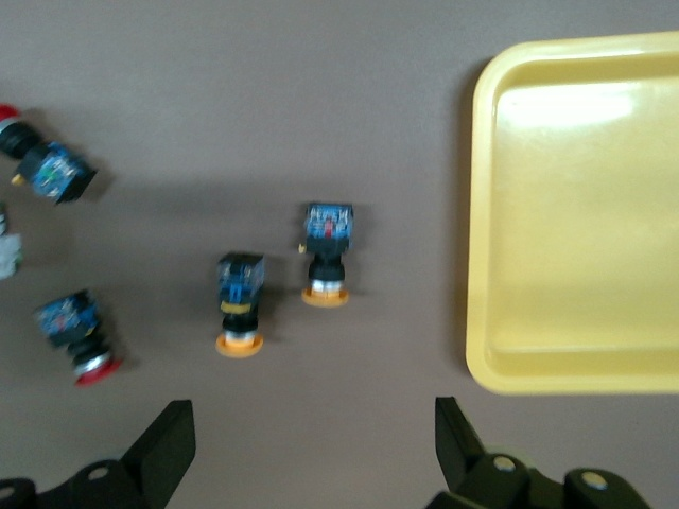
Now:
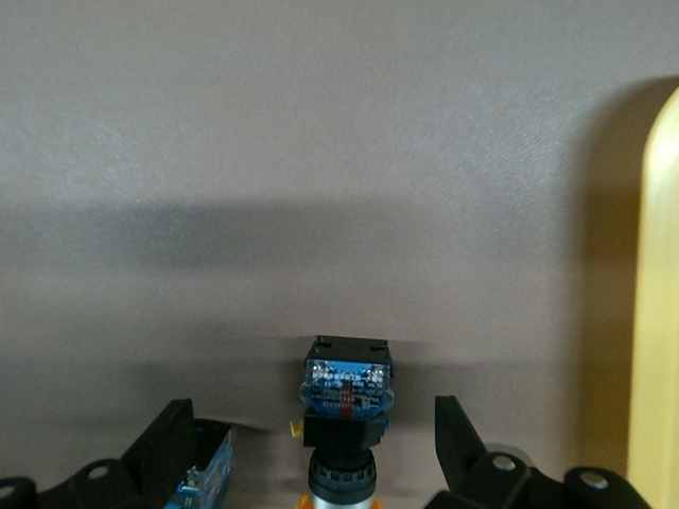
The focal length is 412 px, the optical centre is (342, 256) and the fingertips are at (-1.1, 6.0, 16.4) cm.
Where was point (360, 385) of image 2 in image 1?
[335, 219]
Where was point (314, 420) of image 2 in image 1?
[312, 239]
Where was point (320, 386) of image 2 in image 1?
[315, 222]
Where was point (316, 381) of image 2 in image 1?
[313, 219]
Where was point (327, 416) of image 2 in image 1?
[318, 237]
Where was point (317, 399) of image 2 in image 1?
[313, 228]
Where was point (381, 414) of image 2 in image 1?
[346, 236]
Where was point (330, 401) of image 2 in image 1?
[320, 229]
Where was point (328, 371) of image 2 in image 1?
[319, 212]
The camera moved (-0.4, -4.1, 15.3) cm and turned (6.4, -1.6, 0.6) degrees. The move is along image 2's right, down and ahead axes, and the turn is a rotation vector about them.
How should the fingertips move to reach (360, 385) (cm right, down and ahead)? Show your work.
Same point in image 1: (335, 219)
Lens distortion: small
With the camera's turn undone = (335, 219) rotated by (-6.4, 1.6, -0.6) degrees = (346, 265)
Parallax in y = 265 − 385 = -120 px
Pixels from centre = 265 − 256 = 9 px
Depth = (focal length × move down − pixels from centre × move ahead) ÷ parallax = (412 × (-4.1) − 9 × 15.3) ÷ (-120) = (-1689.2 − 137.7) ÷ (-120) = -1826.9 ÷ (-120) = 15.2 cm
Right of the camera = (x − centre x) × depth ÷ focal length = (360 − 342) × 15.2 ÷ 412 = 0.7 cm
Down from the camera = (y − centre y) × depth ÷ focal length = (385 − 256) × 15.2 ÷ 412 = 4.8 cm
From the fingertips = (right, down, depth) − fingertips = (0.7, 4.8, 15.2) − (-1.1, 6.0, 16.4) = (1.8, -1.2, -1.2) cm
Would the fingertips close on that exact spot? maybe
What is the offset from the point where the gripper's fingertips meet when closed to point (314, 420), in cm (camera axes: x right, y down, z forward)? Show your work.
Same point in image 1: (312, 239)
Lens distortion: small
With the camera's turn undone = (312, 239) rotated by (-6.4, 1.6, -0.6) degrees = (324, 285)
Parallax in y = 285 − 420 = -135 px
Pixels from centre = 285 − 256 = 29 px
Depth = (focal length × move down − pixels from centre × move ahead) ÷ parallax = (412 × (-4.1) − 29 × 15.3) ÷ (-135) = (-1689.2 − 443.7) ÷ (-135) = -2132.9 ÷ (-135) = 15.8 cm
Right of the camera = (x − centre x) × depth ÷ focal length = (314 − 342) × 15.8 ÷ 412 = -1.1 cm
Down from the camera = (y − centre y) × depth ÷ focal length = (420 − 256) × 15.8 ÷ 412 = 6.3 cm
From the fingertips = (right, down, depth) − fingertips = (-1.1, 6.3, 15.8) − (-1.1, 6.0, 16.4) = (0.0, 0.3, -0.6) cm
Would the fingertips close on that exact spot? yes
